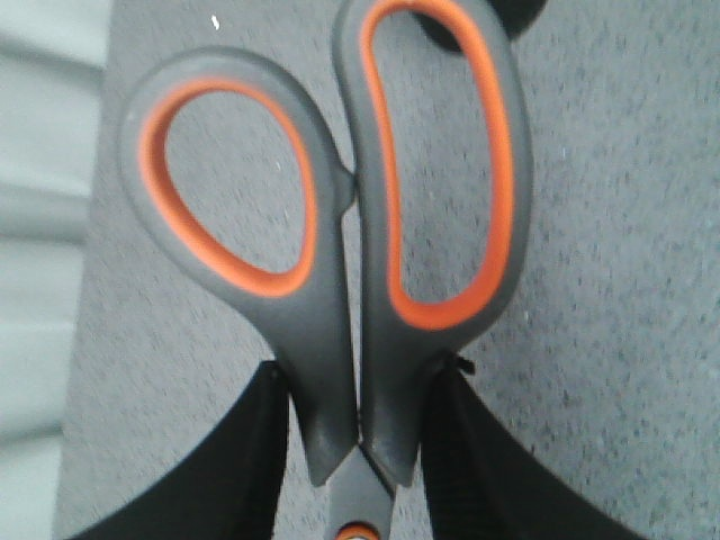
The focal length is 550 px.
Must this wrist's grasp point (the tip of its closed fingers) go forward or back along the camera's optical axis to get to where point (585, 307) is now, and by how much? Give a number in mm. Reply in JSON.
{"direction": "forward", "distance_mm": 176}

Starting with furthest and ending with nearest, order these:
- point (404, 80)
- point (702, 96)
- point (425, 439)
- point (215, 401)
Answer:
point (215, 401)
point (404, 80)
point (702, 96)
point (425, 439)

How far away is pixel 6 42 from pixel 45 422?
12.40 inches

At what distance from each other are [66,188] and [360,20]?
0.44 meters

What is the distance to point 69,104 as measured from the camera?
1.551 feet

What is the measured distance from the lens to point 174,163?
444 mm

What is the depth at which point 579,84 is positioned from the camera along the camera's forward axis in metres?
0.31

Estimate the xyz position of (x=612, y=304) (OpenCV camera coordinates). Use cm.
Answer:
(12.9, 2.9, 28.7)

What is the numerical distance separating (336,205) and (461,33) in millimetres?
40

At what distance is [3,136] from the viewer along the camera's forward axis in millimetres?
419

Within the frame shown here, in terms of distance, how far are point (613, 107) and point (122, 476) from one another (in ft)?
1.40

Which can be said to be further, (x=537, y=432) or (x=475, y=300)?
(x=537, y=432)

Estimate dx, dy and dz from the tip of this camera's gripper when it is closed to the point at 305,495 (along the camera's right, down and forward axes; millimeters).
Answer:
(-35, 126, 243)

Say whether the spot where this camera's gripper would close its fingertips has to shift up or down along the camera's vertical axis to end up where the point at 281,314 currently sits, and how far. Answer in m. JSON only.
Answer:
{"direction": "up", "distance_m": 0.019}

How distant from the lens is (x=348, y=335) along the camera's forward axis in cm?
11.6

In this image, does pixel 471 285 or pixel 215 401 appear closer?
pixel 471 285

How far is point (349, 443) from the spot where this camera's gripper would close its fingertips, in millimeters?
8

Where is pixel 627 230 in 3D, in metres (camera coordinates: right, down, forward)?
(0.137, -0.009, 0.288)

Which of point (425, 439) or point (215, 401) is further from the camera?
point (215, 401)

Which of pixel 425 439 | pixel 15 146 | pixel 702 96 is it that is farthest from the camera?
pixel 15 146

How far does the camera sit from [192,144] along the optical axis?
437mm

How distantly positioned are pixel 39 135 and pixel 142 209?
0.41 m

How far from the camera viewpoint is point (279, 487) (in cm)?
8.7

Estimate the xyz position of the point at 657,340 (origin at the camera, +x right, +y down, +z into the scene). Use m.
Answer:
(0.146, 0.046, 0.276)

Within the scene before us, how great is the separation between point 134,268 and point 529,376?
31.7 cm

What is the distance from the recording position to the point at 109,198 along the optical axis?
0.47m

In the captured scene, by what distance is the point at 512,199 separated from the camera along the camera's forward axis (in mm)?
111
